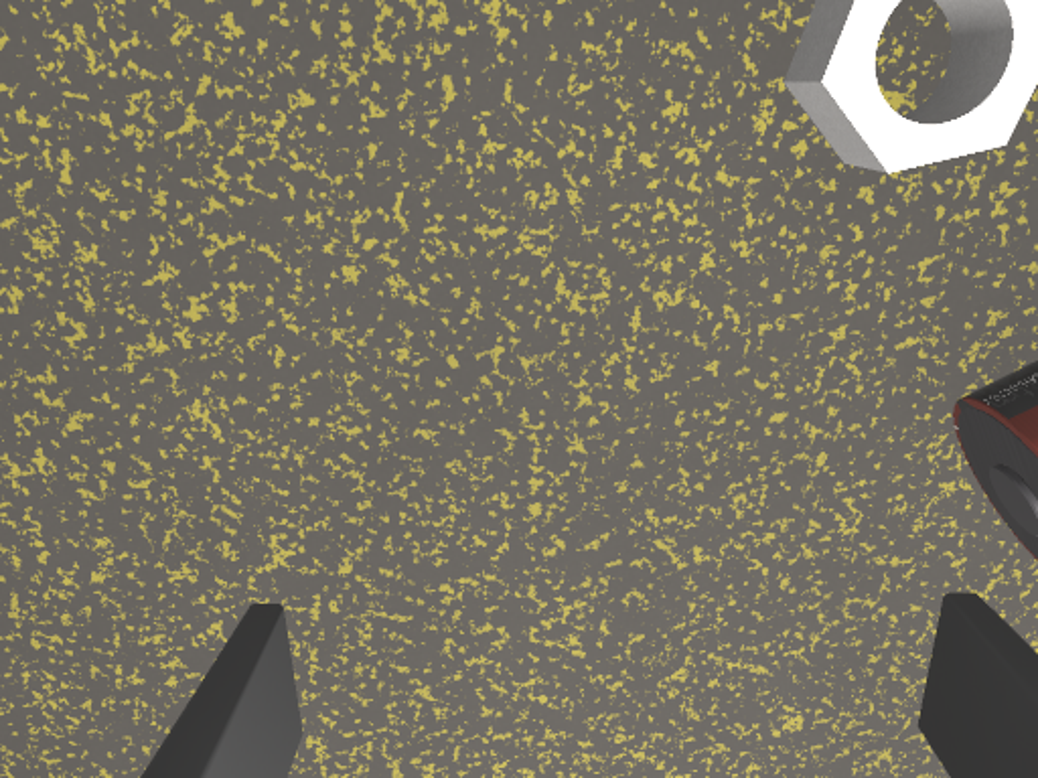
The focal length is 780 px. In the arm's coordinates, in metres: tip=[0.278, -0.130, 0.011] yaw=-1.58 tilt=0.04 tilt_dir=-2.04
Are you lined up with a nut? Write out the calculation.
Nut: pixel (953, 108)
Going straight down, the gripper lands at: (583, 535)
Offset right in the picture ≈ 0.047 m
Offset up in the picture ≈ 0.067 m
Picture right, in the arm's axes = (cos(yaw), sin(yaw)) = (cos(-1.58), sin(-1.58)) = (-0.009, -1.000)
Picture up, in the arm's axes = (-sin(yaw), cos(yaw)) = (1.000, -0.009)
Move = offset right × picture right + offset up × picture up = 0.047 × (-0.009, -1.000) + 0.067 × (1.000, -0.009) = (0.067, -0.048) m
Target = tip + move = (0.278, -0.130) + (0.067, -0.048) = (0.345, -0.178) m
Length of the move = √(0.067² + (-0.048)²) = 0.082 m
Lined up (within 0.02 m)? 0.082 ≥ 0.02, so no
